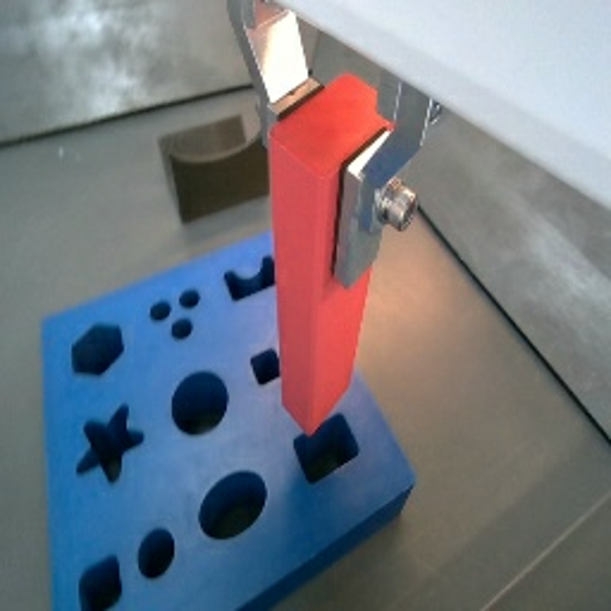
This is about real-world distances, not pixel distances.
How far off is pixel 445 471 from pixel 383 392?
0.240 feet

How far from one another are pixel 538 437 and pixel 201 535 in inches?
11.64

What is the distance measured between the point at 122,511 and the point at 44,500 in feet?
0.334

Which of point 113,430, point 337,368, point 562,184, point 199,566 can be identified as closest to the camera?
point 337,368

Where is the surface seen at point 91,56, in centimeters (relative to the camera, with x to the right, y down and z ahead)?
(-31.0, -28.4, 55.6)

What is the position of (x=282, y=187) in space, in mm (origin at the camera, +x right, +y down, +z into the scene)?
(-5, -31, 130)

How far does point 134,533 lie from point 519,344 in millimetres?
376

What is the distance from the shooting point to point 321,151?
0.119 meters

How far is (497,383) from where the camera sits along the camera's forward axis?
363mm

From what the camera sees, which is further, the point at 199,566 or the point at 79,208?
the point at 79,208

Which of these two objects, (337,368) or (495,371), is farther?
(495,371)

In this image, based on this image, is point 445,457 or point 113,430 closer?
point 113,430

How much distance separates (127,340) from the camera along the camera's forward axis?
31.2 cm

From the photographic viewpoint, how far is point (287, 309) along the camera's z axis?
6.84 inches

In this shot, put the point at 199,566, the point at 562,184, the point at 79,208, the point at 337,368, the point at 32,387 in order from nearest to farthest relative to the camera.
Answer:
the point at 337,368, the point at 199,566, the point at 32,387, the point at 562,184, the point at 79,208

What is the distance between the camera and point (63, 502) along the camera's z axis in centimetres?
24.4

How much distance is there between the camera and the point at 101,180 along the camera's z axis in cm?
51.0

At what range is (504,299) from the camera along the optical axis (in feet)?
1.332

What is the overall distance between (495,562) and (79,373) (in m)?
0.351

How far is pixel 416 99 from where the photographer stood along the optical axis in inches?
3.73

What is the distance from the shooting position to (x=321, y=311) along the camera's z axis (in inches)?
6.30

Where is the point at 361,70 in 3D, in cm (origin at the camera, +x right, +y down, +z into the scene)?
(10.0, -28.2, 58.8)

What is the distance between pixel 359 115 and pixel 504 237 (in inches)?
14.14
